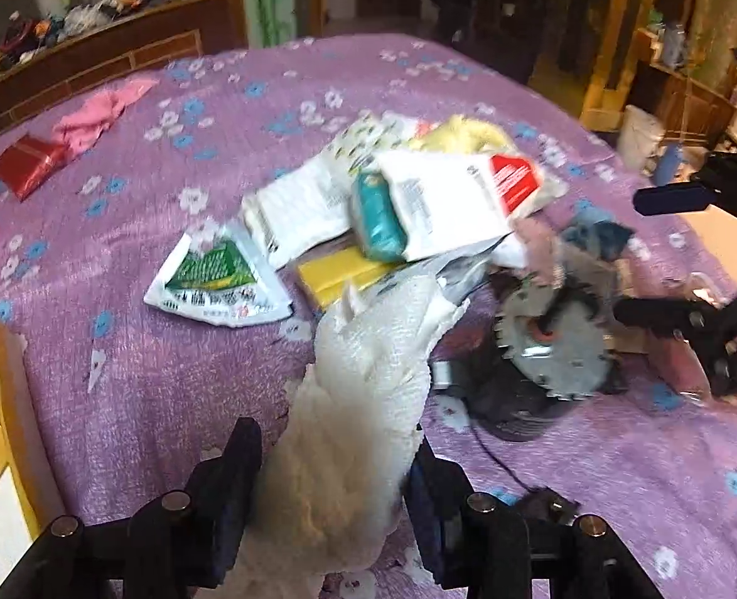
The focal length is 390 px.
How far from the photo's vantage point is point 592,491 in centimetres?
15.4

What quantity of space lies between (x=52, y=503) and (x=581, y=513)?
0.831ft

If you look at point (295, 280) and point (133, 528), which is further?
point (295, 280)

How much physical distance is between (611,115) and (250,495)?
2529 millimetres

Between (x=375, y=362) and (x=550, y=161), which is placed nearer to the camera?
(x=375, y=362)

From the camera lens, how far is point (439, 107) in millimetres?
375

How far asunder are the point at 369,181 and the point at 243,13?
107.6 cm

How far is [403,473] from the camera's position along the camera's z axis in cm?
9.4

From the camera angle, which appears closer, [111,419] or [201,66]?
[111,419]

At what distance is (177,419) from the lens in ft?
0.538

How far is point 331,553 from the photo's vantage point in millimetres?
86

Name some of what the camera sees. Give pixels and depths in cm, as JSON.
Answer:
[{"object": "white towel", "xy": [364, 396], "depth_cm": 9.9}]

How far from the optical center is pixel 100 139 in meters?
0.344

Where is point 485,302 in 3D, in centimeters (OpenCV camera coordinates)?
(7.0, 0.1, 22.2)

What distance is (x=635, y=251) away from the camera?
0.894 ft

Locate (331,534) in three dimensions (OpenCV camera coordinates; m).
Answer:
(-0.008, 0.061, 0.086)

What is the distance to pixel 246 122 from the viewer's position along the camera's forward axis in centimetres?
35.7

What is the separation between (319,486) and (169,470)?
0.103 meters
